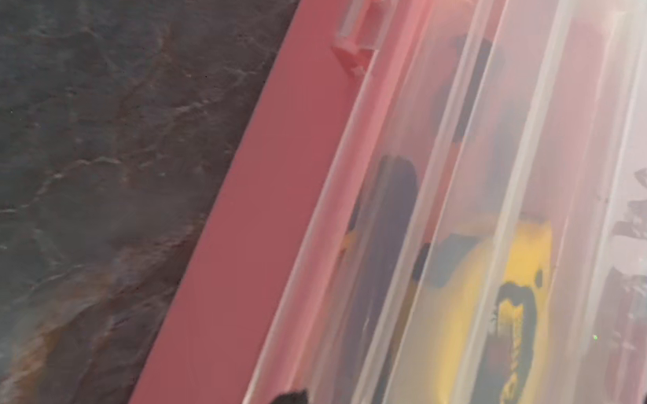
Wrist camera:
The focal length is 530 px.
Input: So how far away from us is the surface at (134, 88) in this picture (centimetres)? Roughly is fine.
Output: ~17 centimetres
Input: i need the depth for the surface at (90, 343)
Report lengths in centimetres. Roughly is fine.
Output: ~17 centimetres
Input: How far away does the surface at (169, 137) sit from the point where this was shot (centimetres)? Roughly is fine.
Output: ~17 centimetres
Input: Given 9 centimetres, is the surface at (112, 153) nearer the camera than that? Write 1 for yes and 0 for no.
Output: 0
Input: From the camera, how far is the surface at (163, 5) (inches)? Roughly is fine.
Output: ~7 inches
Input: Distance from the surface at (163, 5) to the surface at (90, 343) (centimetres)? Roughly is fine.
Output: ~9 centimetres
